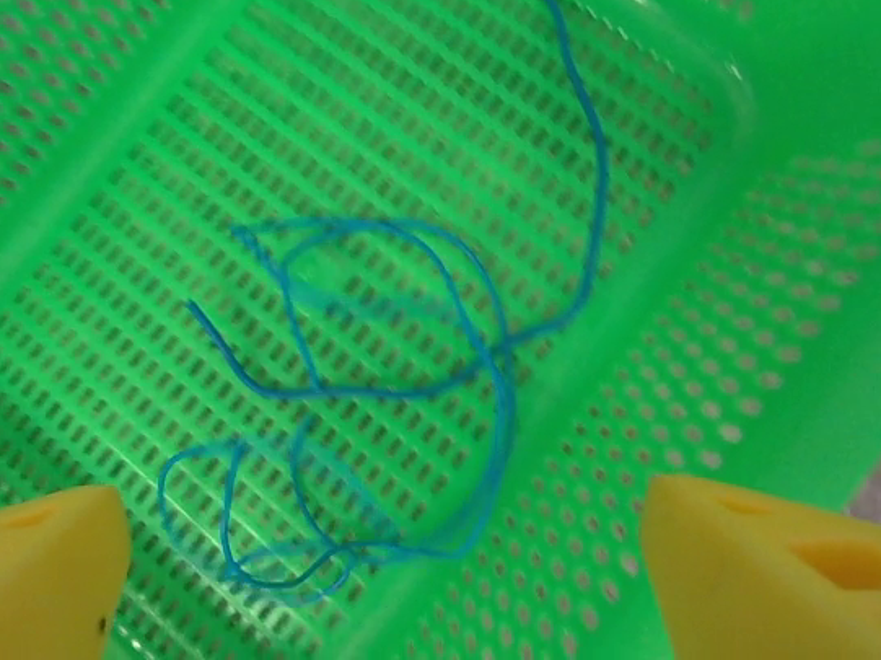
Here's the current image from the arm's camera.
The horizontal offset in the image from the tool tip to the green basket at (108, 72) is ten centimetres left.
In the gripper frame, the vertical correction needed to align with the green basket at (108, 72) is four centimetres up.
The forward distance from the fingertips along the gripper's pointing direction to the green basket at (108, 72) is seventeen centimetres.
